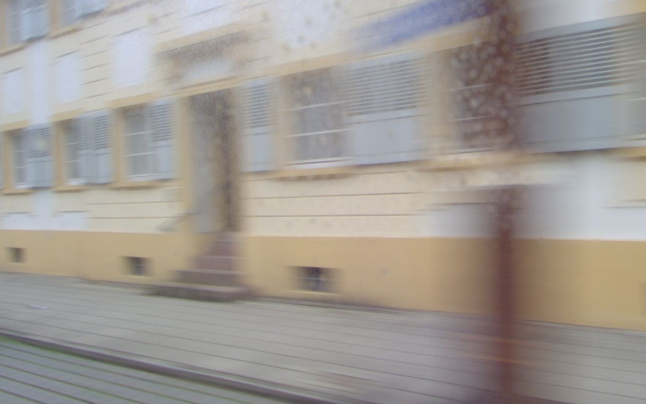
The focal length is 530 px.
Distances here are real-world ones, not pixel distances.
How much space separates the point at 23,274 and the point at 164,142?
5.50 m

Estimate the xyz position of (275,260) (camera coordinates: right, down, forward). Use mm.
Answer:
(-709, 849, 8155)

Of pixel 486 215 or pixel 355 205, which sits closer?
pixel 486 215

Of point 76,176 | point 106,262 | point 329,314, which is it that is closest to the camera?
point 329,314

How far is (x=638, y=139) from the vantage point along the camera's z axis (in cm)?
536

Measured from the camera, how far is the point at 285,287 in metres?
8.04

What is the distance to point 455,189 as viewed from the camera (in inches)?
261

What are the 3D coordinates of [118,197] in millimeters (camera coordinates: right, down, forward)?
(-3883, -84, 10551)

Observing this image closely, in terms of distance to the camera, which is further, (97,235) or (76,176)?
(76,176)

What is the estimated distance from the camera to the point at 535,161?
2.85 metres

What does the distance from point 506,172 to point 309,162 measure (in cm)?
525

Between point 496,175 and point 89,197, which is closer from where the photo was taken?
point 496,175

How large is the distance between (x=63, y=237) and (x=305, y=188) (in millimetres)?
6795

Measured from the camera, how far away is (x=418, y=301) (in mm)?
6691

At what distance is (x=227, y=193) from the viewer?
1003 centimetres

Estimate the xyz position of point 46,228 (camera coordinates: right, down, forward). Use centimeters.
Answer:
(-615, 58, 1249)

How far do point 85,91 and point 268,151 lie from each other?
5.20m

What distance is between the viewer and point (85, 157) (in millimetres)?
11122

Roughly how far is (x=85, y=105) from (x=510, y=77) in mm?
10379

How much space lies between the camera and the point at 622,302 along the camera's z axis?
17.7 ft

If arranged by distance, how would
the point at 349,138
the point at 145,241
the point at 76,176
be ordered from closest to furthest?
the point at 349,138 → the point at 145,241 → the point at 76,176

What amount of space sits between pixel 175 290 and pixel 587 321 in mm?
5993

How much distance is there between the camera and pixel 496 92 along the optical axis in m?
2.92
